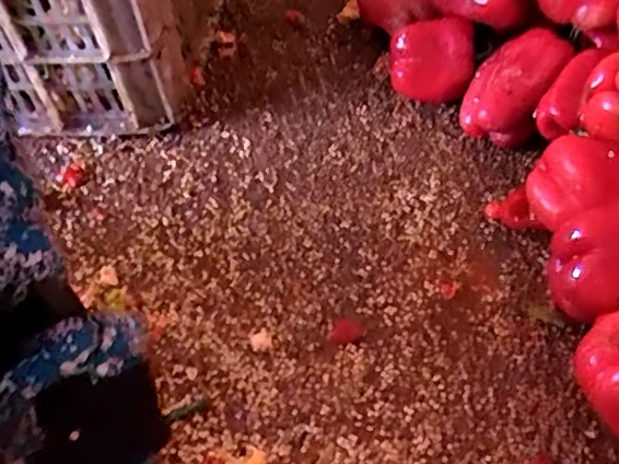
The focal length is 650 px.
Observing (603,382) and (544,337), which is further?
(544,337)

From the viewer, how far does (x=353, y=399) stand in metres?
0.491

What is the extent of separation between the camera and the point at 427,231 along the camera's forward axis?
598 mm

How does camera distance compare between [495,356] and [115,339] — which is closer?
[115,339]

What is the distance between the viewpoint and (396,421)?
476 millimetres

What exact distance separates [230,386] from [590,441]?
273 mm

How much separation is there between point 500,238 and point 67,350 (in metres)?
0.393

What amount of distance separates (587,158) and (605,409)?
0.207m

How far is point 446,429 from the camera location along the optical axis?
1.540ft

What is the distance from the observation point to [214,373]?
517 millimetres

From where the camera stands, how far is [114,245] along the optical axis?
0.621m

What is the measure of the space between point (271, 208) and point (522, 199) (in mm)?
242

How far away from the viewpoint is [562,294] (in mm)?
507

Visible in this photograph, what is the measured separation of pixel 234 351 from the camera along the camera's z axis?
529 mm

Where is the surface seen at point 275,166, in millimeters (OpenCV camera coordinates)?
(-35, -67, 676)

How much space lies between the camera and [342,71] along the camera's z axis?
778 millimetres

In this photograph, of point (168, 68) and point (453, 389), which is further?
point (168, 68)

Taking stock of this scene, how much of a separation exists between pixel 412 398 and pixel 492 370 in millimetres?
68

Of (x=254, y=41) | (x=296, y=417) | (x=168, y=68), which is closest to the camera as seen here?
(x=296, y=417)

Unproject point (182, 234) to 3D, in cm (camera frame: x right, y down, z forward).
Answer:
(-12.1, 0.3, 62.3)

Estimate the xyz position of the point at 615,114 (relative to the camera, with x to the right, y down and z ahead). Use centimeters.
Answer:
(25.0, -9.6, 51.7)

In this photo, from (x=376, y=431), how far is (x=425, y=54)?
0.427 meters

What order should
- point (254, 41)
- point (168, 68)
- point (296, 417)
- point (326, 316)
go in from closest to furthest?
point (296, 417) < point (326, 316) < point (168, 68) < point (254, 41)
